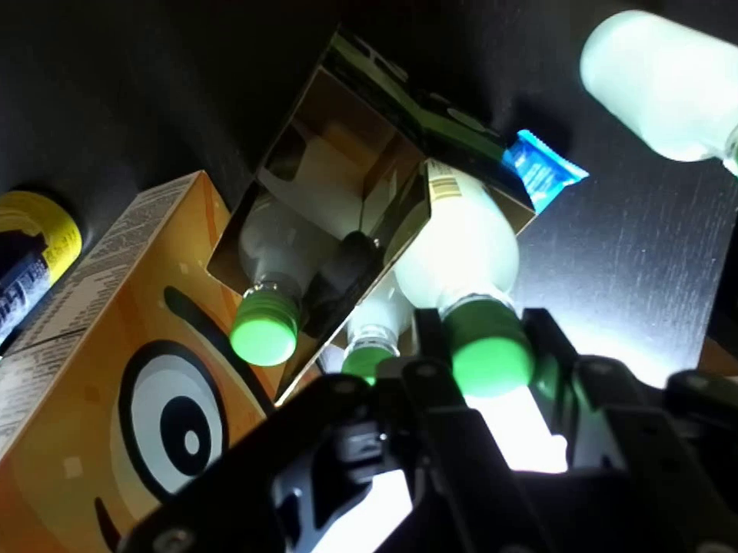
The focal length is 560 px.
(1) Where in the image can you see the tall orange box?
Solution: (171, 415)
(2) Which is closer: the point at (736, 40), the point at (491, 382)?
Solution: The point at (491, 382).
